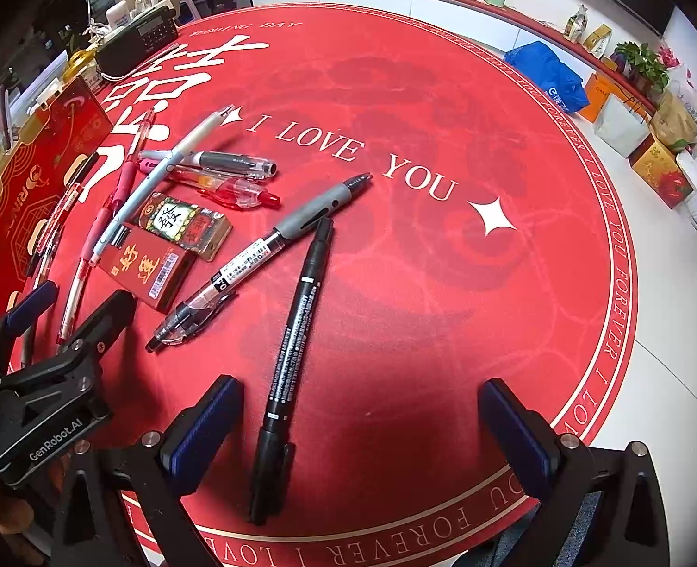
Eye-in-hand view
<question>What's the depth of the round table @ column 449, row 305 in this frame, in inches?</question>
<answer>4.8</answer>
<question>Between pixel column 261, row 388 and pixel column 344, row 244, which is at greater depth?</question>
<answer>pixel column 344, row 244</answer>
<question>Quick one: depth of the black marker @ column 292, row 351, in inches?</question>
<answer>4.3</answer>
